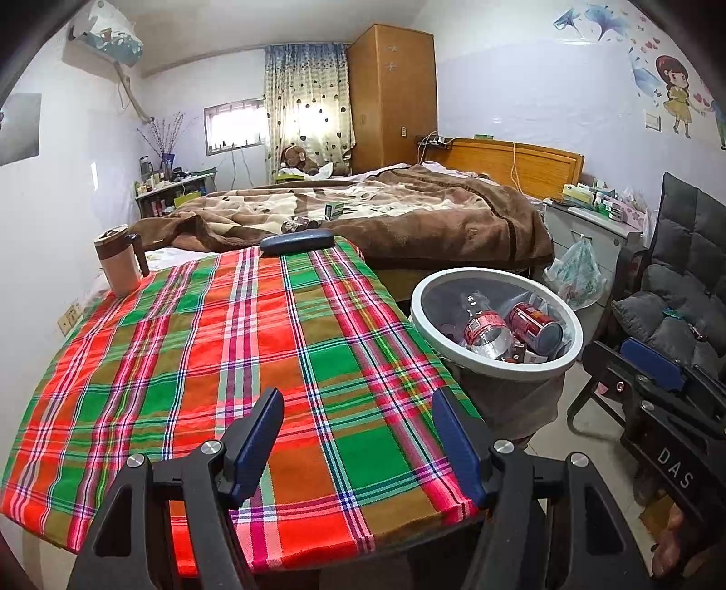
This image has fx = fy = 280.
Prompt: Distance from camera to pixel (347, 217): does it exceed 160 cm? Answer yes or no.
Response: no

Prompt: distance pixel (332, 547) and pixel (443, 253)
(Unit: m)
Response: Around 0.84 m, point to point.

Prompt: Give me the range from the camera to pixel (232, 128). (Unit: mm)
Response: Approximately 2055 mm.

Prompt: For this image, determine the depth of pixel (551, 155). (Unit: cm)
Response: That's 101 cm.

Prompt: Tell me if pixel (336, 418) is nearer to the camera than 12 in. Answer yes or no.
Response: yes

